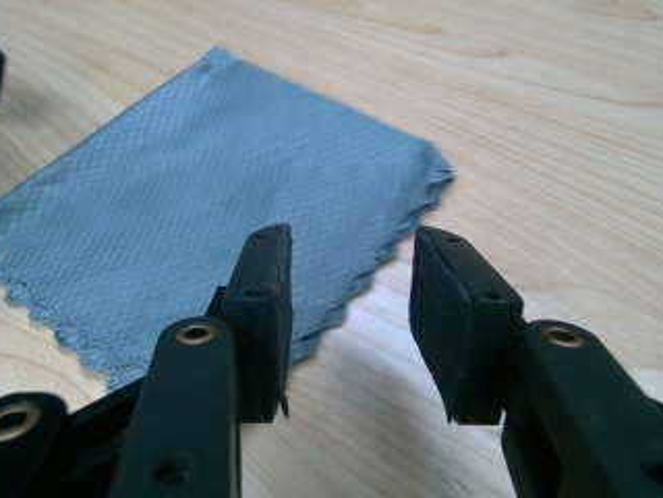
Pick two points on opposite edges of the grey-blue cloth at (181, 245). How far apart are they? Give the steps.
Actual size ≈ 12.9 cm
Opposite edges: (77, 350), (326, 100)
Size in pixels = √((326 - 77)² + (350 - 100)²) = 353 px
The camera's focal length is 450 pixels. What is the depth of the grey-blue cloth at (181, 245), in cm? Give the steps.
Distance = focal length · actual size / size in pixels = 450 · 12.9 / 353 = 16.4 cm
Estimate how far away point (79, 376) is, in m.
0.133
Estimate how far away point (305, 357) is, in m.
0.130
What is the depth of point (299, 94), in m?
0.189
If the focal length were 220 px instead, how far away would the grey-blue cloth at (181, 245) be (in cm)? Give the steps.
Distance = focal length · actual size / size in pixels = 220 · 12.9 / 353 = 8.0 cm
